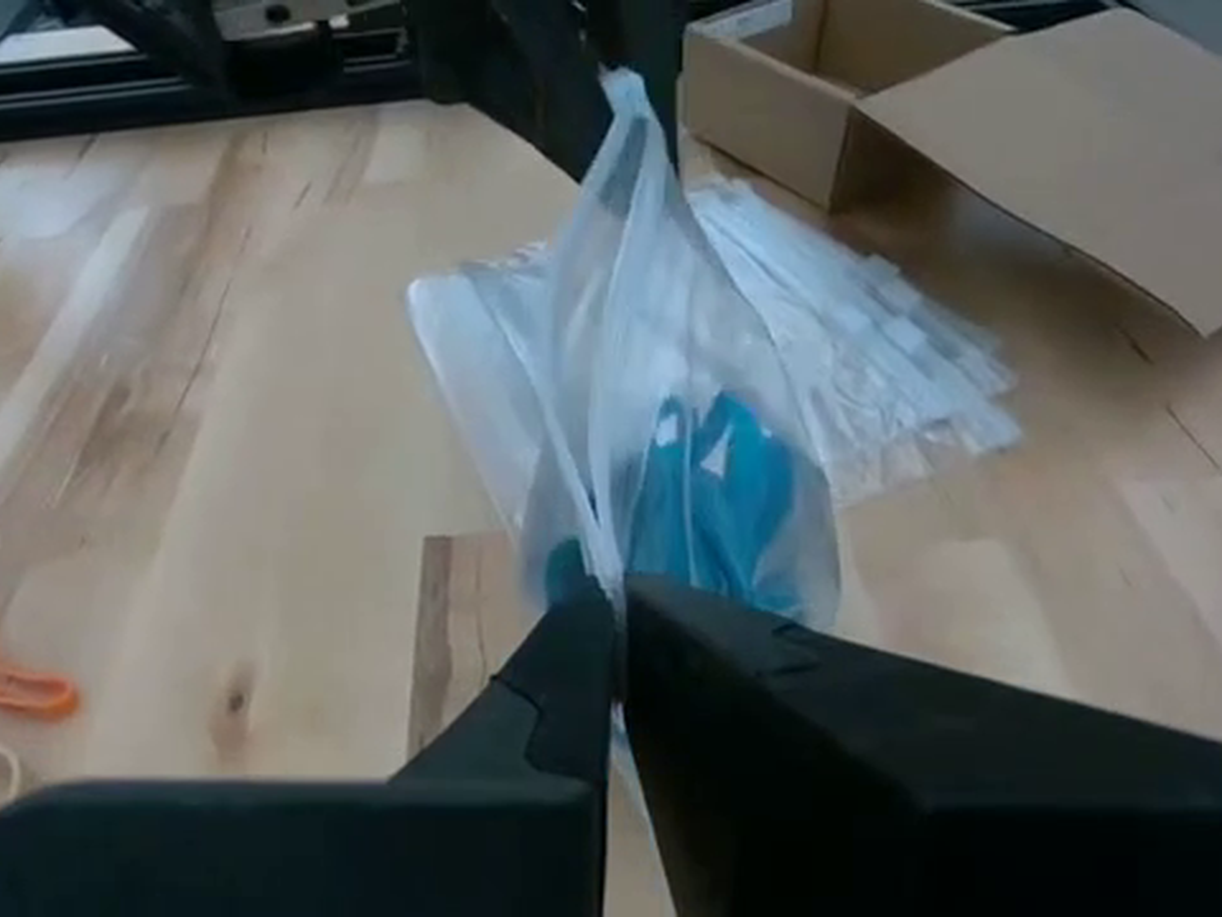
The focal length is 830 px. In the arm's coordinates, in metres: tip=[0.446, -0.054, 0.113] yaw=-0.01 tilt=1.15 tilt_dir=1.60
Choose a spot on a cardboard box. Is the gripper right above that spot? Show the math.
Cardboard box: pixel (1078, 115)
Where the gripper would land: (628, 894)
Error right in the image ~ 0.199 m
Error up in the image ~ 0.260 m
Image right, in the arm's axes = (cos(yaw), sin(yaw)) = (cos(-0.01), sin(-0.01)) = (1.000, -0.010)
Image up, in the arm's axes = (-sin(yaw), cos(yaw)) = (0.010, 1.000)
Move = error right * image right + error up * image up = 0.199 * (1.000, -0.010) + 0.260 * (0.010, 1.000) = (0.202, 0.258) m
Target = tip + move = (0.446, -0.054) + (0.202, 0.258) = (0.648, 0.204) m
Length of the move = sqrt(0.202**2 + 0.258**2) = 0.328 m
Lined up (within 0.02 m)? 0.328 >= 0.02, so no
